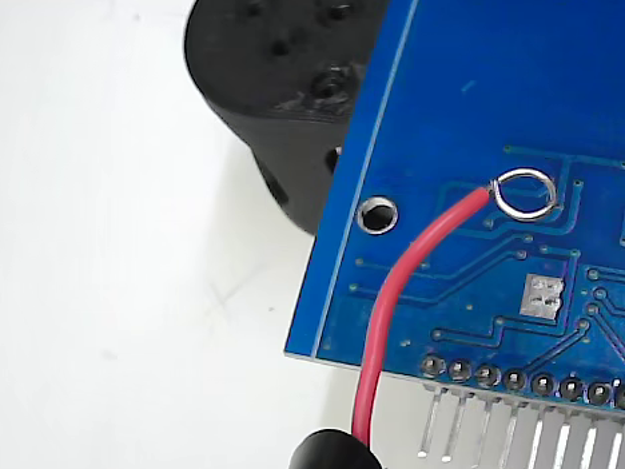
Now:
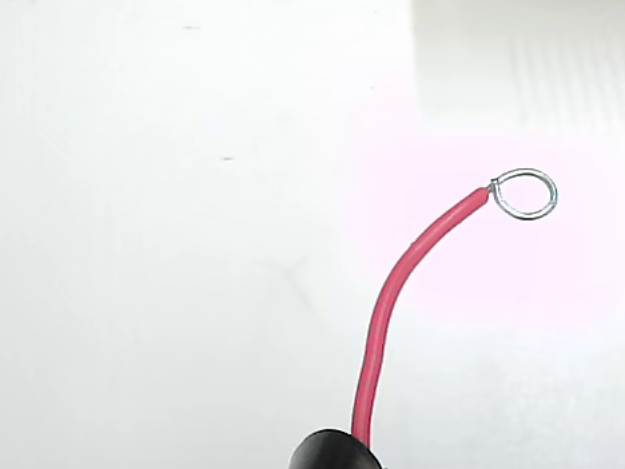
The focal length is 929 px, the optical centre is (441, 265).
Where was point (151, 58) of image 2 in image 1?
[76, 384]
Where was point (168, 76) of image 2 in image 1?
[87, 414]
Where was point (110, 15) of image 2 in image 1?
[50, 311]
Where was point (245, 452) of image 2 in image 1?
out of view
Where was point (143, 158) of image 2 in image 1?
out of view
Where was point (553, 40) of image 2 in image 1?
[476, 463]
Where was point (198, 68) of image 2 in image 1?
[112, 413]
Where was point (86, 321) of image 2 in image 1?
out of view
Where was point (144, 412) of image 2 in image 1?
out of view
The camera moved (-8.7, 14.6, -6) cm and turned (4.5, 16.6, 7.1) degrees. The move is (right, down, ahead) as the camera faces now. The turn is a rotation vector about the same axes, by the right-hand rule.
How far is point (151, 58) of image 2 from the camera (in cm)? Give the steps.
In image 1: (76, 384)
Lens distortion: too large to triangulate
Depth ≈ 28.5 cm
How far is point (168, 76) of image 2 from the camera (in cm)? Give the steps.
In image 1: (87, 414)
Lens distortion: too large to triangulate
Depth ≈ 28.2 cm
